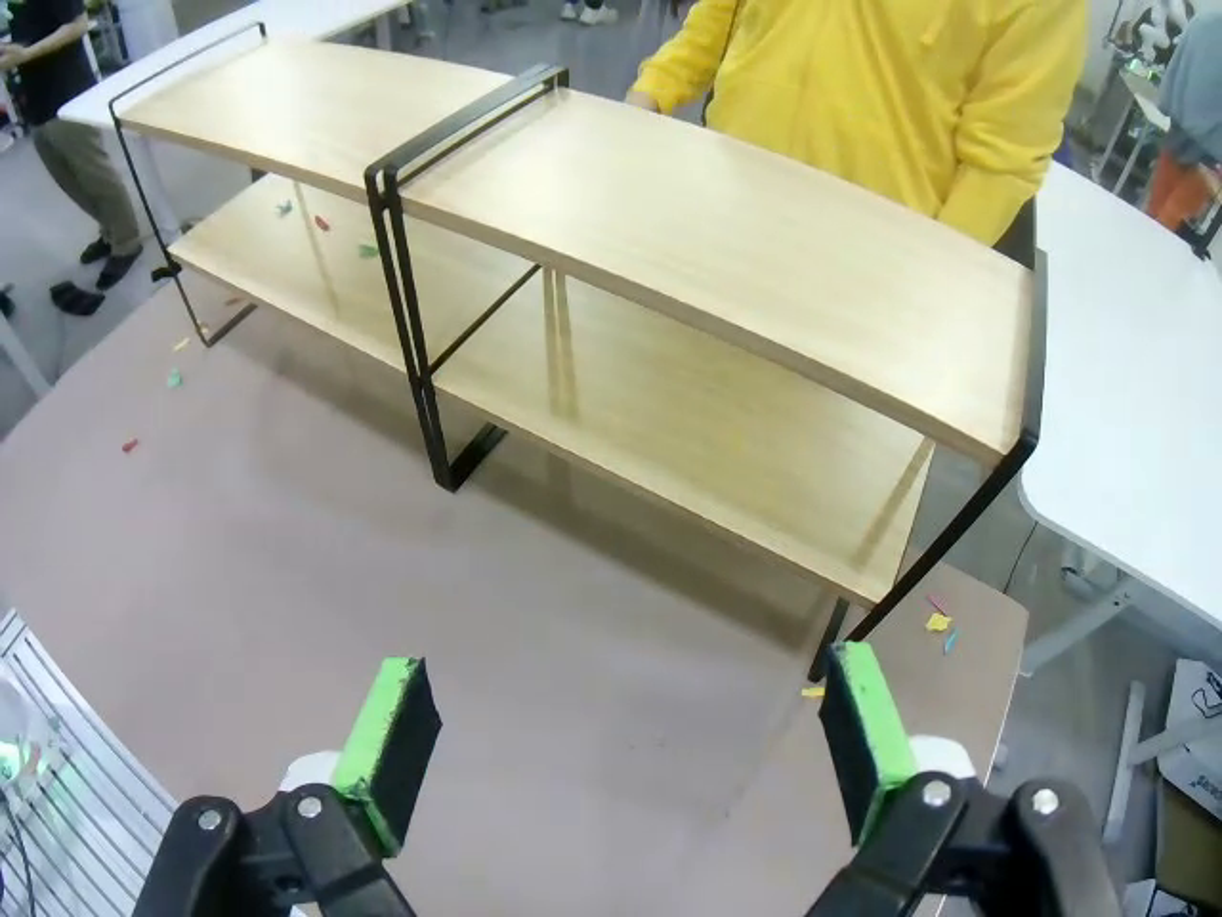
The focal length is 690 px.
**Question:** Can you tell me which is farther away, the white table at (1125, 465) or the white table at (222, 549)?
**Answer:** The white table at (1125, 465) is the farther one.

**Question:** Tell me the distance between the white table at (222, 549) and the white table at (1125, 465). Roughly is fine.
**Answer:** Around 116 cm.

